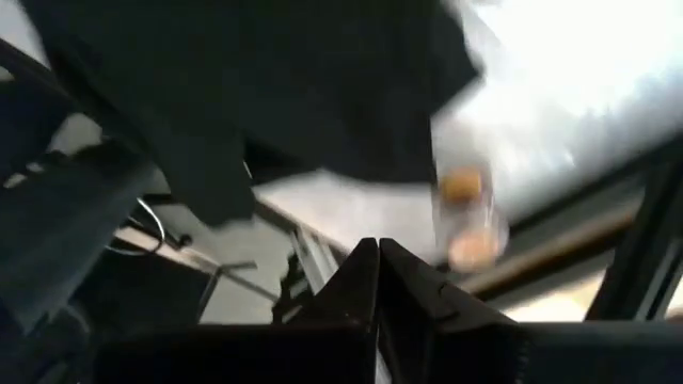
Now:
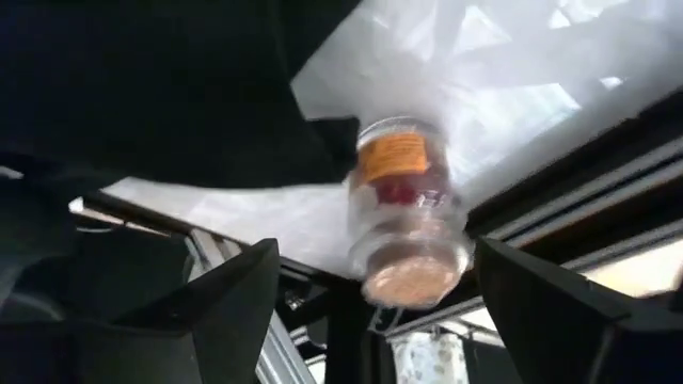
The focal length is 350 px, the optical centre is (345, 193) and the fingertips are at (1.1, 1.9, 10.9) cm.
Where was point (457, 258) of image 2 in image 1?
[500, 236]
